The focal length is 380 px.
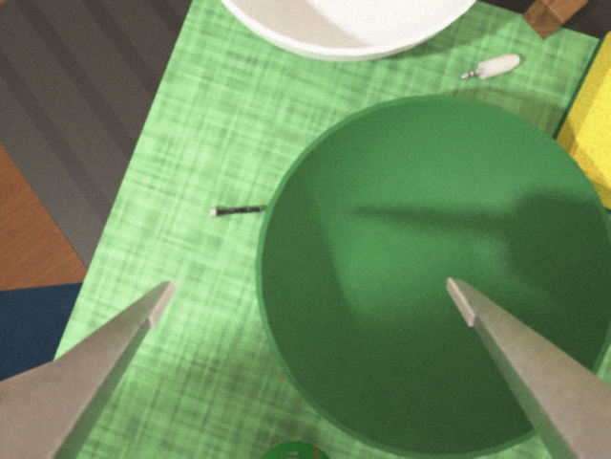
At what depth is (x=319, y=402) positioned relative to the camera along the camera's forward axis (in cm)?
18.9

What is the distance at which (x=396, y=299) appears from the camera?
0.234 meters

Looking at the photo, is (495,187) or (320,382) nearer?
(320,382)

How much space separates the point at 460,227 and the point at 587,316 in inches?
3.09

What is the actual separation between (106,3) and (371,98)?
0.623 ft

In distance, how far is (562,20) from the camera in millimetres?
229

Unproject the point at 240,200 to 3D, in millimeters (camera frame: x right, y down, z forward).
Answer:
(-42, -19, 245)

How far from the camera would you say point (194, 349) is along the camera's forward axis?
0.781 ft

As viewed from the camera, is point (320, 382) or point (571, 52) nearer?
point (320, 382)

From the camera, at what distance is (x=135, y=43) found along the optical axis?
25.5 centimetres

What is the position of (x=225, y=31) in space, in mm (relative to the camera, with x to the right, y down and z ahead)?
(-53, -131, 253)

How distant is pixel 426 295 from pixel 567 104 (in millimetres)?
154

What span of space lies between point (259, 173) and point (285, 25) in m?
0.094

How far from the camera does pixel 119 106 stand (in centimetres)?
25.2

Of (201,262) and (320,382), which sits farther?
(201,262)

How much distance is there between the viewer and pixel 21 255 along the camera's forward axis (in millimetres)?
958

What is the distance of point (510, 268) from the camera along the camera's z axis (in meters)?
0.229
